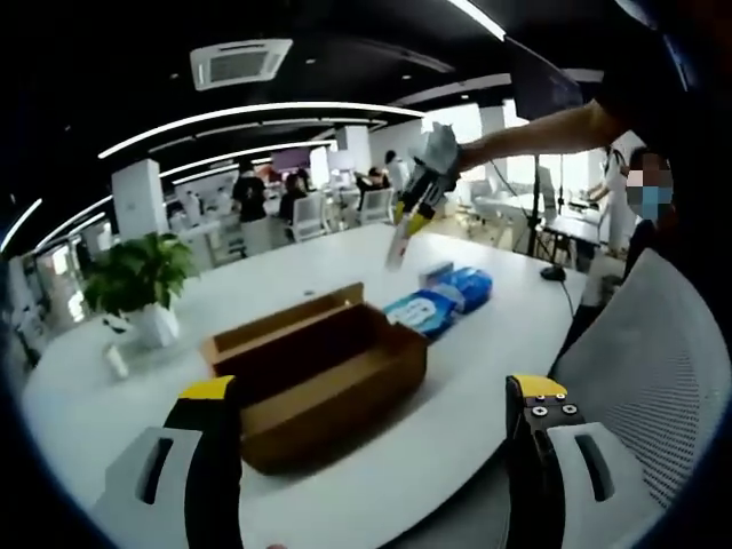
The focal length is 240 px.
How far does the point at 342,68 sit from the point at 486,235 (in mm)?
3581

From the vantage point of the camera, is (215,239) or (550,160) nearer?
(215,239)

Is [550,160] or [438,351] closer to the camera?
[438,351]

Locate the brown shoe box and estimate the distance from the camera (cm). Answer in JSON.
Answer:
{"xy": [326, 378], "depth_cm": 37.6}

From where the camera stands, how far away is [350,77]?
3246 millimetres

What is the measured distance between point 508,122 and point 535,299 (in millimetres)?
4998

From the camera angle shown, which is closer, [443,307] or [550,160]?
[443,307]

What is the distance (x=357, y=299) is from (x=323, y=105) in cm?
485.2

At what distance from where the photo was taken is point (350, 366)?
1.306 ft

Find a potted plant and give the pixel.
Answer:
(137,275)

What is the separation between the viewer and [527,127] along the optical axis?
291 millimetres

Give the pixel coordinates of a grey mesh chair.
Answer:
(641, 355)

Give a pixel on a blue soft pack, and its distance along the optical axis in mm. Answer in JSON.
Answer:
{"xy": [440, 303], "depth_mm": 492}

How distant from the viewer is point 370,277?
74.4cm

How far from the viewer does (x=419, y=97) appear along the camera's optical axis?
4.16 m

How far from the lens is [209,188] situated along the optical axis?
16.371ft

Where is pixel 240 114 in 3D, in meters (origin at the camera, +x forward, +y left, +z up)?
(3.610, 2.711, 3.207)

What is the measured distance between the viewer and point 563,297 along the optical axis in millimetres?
498

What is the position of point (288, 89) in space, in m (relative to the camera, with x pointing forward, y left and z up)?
(3.185, 1.502, 3.222)

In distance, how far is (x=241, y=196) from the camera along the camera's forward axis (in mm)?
2471

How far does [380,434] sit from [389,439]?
0.02 meters

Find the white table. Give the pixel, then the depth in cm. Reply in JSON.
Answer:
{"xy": [480, 389], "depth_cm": 31.8}
